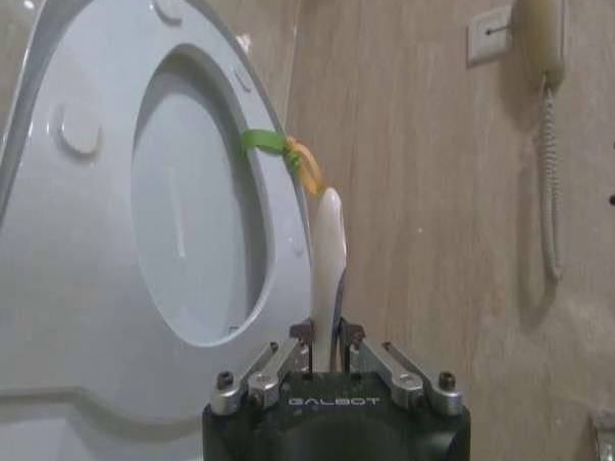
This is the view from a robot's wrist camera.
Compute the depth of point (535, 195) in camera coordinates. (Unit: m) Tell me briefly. In this image, the depth of point (535, 195) is roughly 0.626 metres.
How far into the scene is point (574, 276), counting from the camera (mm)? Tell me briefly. Relative to the camera, point (574, 276) sits at a depth of 572 millimetres.
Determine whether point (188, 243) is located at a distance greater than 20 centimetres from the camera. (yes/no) yes
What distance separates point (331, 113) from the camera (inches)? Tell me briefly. Relative to the camera, point (331, 113) sits at a depth of 38.6 inches.
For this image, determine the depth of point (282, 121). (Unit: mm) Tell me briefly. In camera coordinates, point (282, 121) has a depth of 1072 millimetres.
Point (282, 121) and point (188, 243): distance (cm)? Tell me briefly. From point (282, 121) to point (188, 243) it is 69.0 centimetres.
